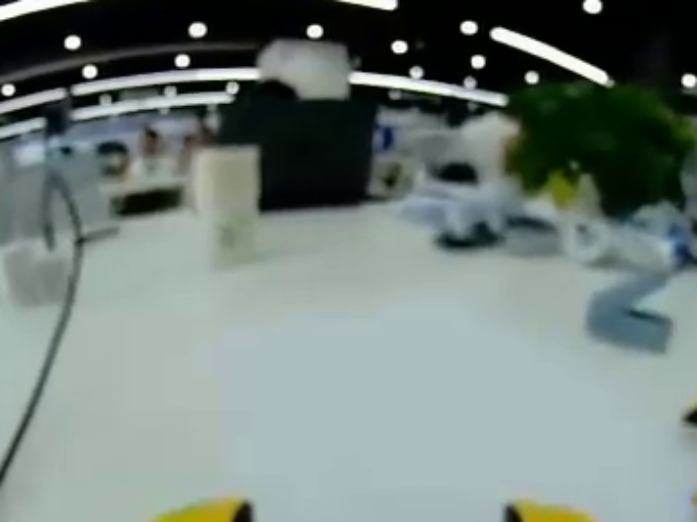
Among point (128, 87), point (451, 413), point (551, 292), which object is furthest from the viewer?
point (128, 87)

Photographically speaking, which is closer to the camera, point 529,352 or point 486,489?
point 486,489

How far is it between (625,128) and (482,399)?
19.16 inches

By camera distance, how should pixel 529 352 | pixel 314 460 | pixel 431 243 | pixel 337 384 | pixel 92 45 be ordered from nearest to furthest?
pixel 314 460, pixel 337 384, pixel 529 352, pixel 431 243, pixel 92 45

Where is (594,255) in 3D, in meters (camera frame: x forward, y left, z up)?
(0.453, -0.302, 0.015)

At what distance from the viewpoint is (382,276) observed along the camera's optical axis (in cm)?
41.0

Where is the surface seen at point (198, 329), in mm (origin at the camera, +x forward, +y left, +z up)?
(295, 113, -49)

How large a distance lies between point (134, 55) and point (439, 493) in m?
6.156

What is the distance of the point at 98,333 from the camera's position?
0.288 m

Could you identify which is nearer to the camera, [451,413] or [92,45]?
[451,413]

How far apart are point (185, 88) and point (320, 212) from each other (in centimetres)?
556.9

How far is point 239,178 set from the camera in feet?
1.431

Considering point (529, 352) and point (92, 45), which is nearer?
point (529, 352)

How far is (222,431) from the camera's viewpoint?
0.179m

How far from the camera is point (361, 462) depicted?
15.9cm

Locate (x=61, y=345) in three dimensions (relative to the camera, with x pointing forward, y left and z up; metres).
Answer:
(0.265, 0.227, -0.057)

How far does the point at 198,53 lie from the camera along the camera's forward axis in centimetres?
512.3

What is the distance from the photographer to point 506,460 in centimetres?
15.4

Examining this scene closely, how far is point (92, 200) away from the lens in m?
1.568

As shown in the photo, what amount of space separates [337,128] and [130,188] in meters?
2.843

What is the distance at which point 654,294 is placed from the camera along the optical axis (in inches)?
14.12

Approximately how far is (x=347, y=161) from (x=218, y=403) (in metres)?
0.694

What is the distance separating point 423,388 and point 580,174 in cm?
45.4
